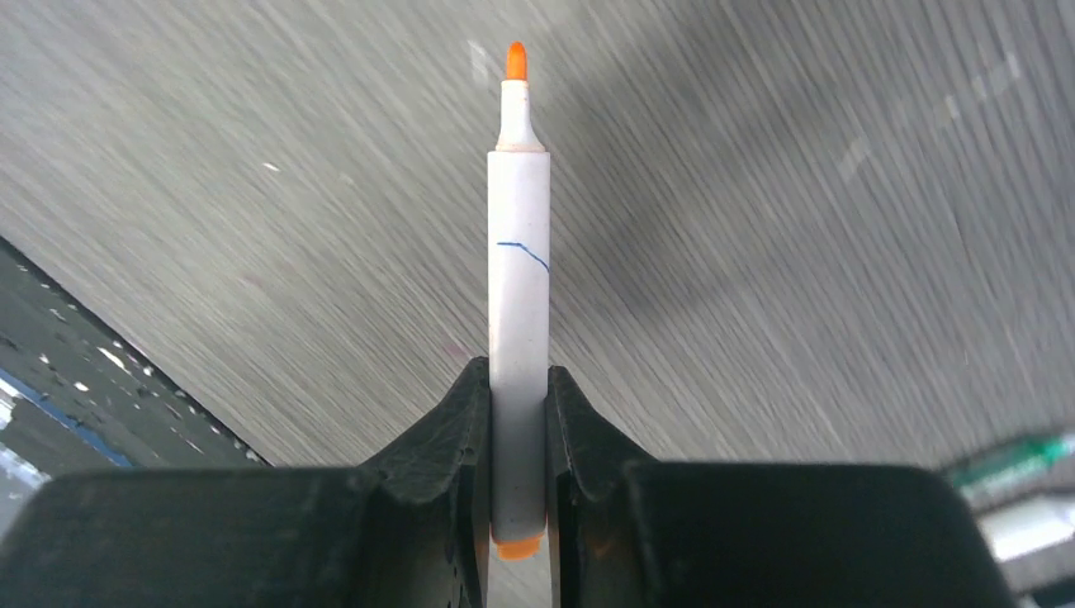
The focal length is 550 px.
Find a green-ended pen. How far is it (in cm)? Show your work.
Location: (1005, 468)
Endpoints: (1006, 445), (1020, 483)
Apparent span = sqrt((1020 - 1006)^2 + (483 - 445)^2) = 40 px
True span ≈ 1.2 cm
Depth = focal length * true span / apparent span = 550 * 1.2 / 40 = 16.5 cm
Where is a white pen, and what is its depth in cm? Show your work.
Location: (520, 167)
Endpoints: (488, 300), (548, 300)
Apparent span = 548 - 488 = 60 px
True span ≈ 1.2 cm
Depth = focal length * true span / apparent span = 550 * 1.2 / 60 = 11.0 cm
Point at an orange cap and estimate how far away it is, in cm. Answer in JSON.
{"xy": [512, 75], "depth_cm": 10.3}
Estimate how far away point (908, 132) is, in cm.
12.8
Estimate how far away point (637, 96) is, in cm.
13.4
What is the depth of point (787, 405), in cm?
17.4
